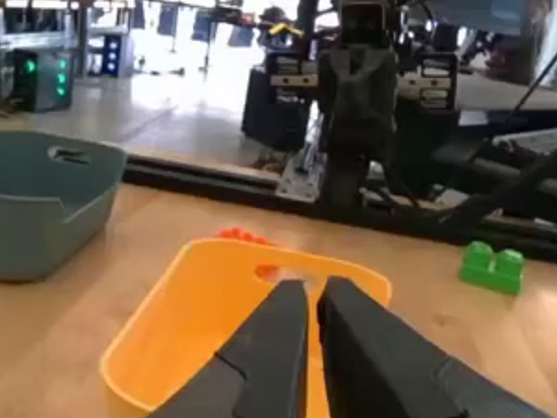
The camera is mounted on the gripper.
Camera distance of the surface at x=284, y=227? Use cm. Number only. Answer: 72.0
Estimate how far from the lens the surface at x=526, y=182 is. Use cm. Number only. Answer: 73.6
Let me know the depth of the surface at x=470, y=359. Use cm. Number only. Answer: 49.8
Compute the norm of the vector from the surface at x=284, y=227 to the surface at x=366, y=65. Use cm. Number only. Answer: 23.5
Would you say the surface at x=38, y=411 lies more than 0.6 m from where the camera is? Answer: No.
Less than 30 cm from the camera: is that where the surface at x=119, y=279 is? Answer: No.
